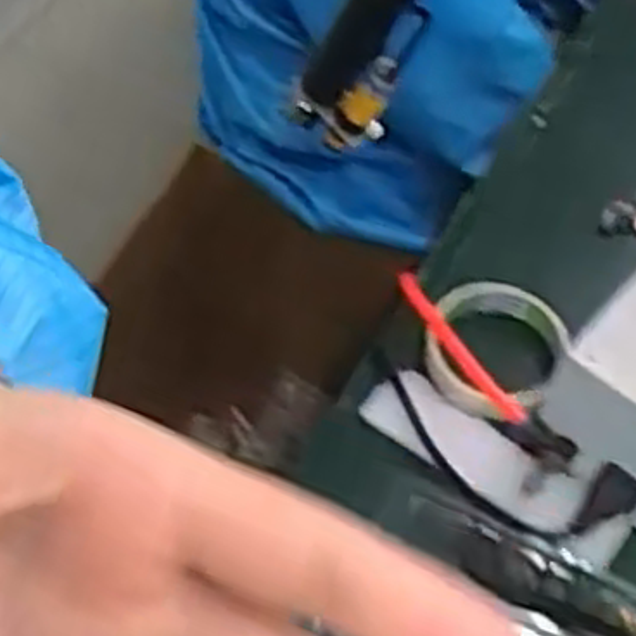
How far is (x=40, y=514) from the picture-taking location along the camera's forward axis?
0.186m

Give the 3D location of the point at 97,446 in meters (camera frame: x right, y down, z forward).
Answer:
(-0.036, 0.021, 0.188)

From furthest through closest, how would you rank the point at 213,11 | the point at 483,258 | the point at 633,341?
the point at 213,11
the point at 483,258
the point at 633,341

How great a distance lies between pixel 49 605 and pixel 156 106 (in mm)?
1405

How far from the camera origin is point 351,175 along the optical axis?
1.033 metres

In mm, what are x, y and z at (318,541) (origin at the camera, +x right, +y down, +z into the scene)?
(0, 35, 186)

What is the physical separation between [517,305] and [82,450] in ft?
1.979

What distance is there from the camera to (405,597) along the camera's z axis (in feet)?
0.599

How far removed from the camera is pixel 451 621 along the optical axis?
0.594 ft

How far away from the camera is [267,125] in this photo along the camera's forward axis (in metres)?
0.997

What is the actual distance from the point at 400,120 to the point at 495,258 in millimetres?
175

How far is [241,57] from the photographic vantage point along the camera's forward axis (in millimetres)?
987

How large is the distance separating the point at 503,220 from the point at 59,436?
0.675 metres

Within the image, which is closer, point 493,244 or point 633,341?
point 633,341

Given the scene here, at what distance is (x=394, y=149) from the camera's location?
1.010 meters

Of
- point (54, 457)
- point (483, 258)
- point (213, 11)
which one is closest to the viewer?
point (54, 457)

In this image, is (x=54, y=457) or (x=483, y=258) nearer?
(x=54, y=457)

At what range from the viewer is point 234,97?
100.7 cm

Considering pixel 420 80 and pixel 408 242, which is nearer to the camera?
pixel 420 80

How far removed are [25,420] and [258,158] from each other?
0.852m

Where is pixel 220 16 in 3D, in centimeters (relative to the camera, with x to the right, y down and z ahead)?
(-8.2, -25.4, 97.1)

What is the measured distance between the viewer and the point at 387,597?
184 millimetres

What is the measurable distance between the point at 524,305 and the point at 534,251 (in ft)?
0.197
